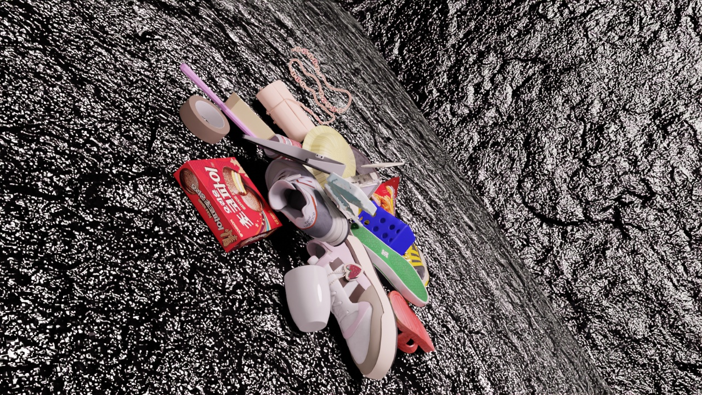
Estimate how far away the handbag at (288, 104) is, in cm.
122.1
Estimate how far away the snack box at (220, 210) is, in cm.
84.1
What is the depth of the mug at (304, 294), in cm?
82.3
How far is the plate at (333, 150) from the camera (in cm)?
118.3
